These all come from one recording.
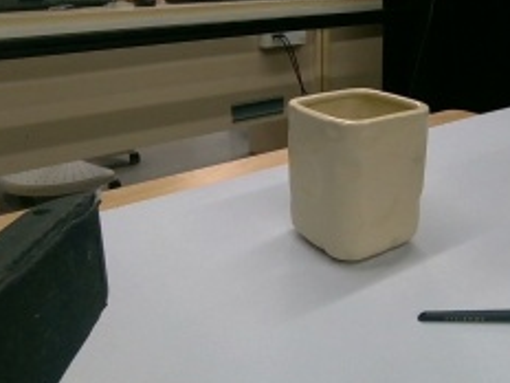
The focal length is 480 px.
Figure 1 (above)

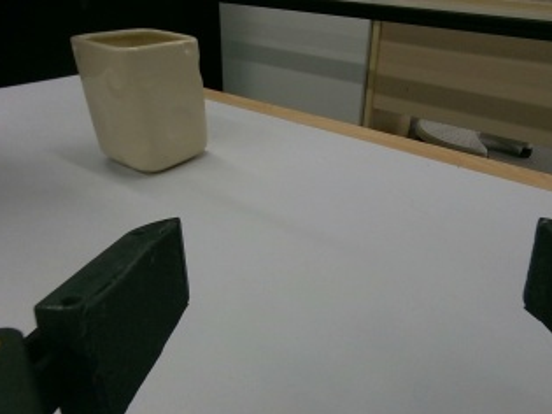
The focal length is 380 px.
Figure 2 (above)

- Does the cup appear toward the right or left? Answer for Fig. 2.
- Left.
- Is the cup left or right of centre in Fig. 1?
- Right.
